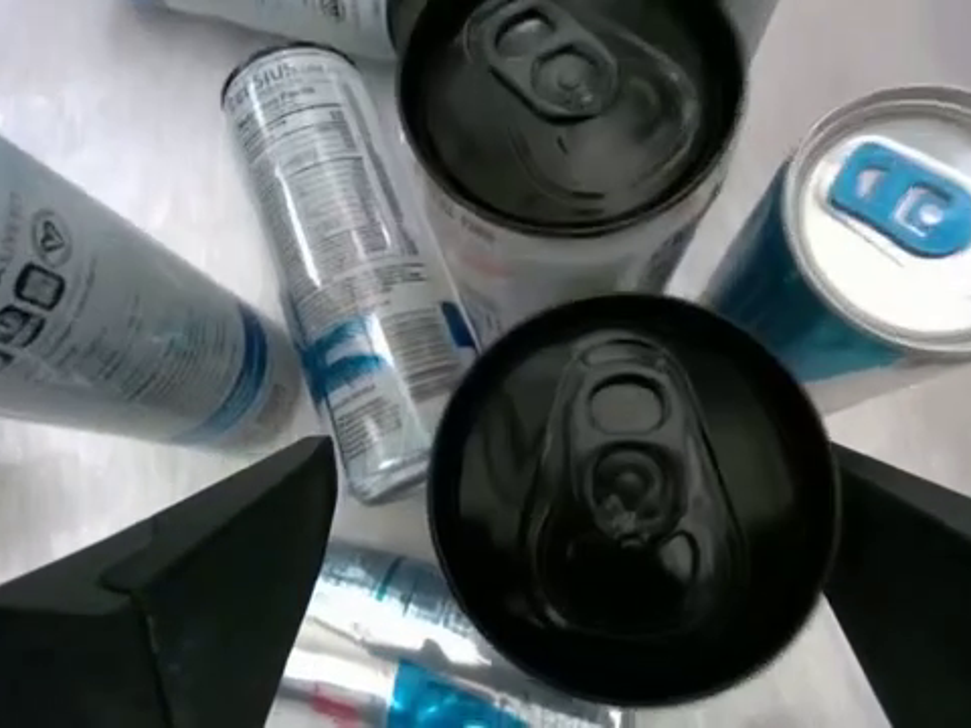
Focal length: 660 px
Query: Which would be the incorrect pick if the instruction was 'take the one on the right in this view', the blue-labelled can near 915,245 or the black-topped aluminium can near 573,94?
(A) the black-topped aluminium can
(B) the blue-labelled can
Result: A
Query: Would turning the camera to the right make the blue-labelled can near 915,245 drift toward the edge of the frame?
(A) yes
(B) no
Result: B
